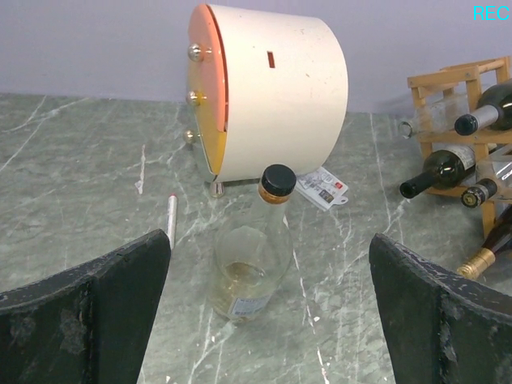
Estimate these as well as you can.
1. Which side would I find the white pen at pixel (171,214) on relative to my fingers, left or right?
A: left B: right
A
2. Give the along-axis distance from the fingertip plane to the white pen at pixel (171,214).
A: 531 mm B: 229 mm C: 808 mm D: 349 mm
B
